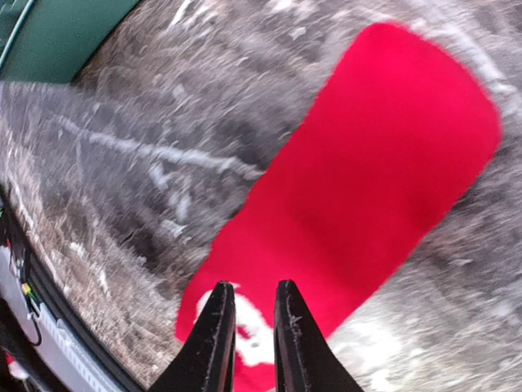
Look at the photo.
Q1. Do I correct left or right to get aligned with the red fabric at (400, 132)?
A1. right

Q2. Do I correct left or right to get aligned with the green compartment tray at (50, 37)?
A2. left

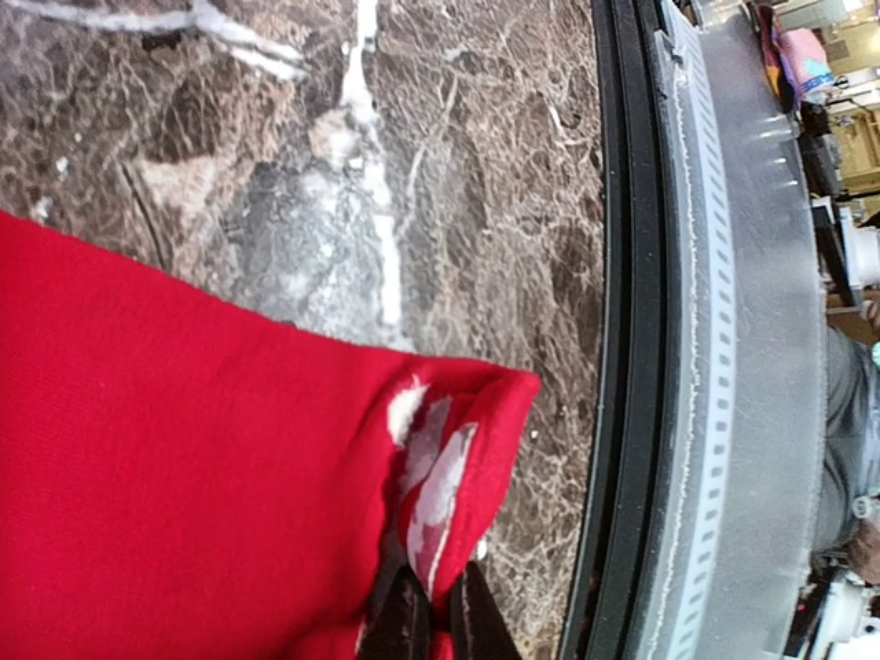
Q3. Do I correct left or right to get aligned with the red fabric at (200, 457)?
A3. left

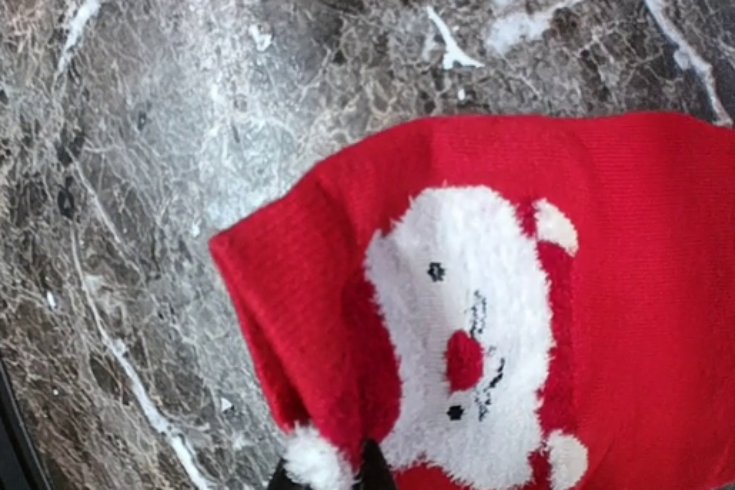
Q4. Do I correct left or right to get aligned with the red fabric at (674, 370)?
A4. right

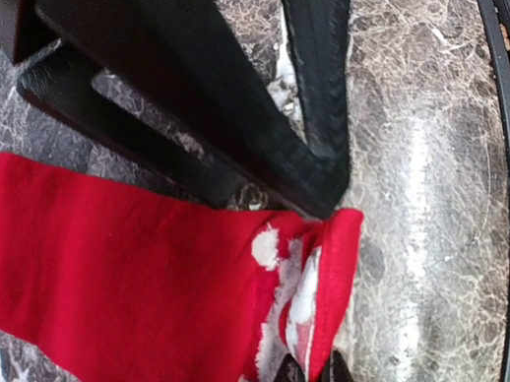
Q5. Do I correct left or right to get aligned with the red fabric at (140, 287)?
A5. left

